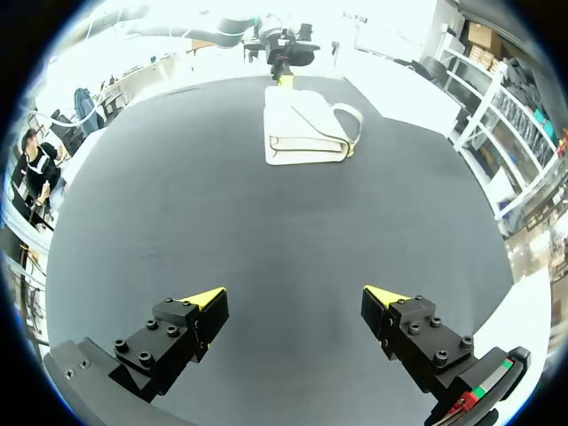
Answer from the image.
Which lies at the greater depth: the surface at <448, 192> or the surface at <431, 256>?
surface at <448, 192>
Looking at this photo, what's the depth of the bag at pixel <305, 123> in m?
0.269
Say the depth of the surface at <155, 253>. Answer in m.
0.206
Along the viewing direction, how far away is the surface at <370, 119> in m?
0.419
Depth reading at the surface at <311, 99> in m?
0.329
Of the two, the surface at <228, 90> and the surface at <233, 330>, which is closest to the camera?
surface at <233, 330>
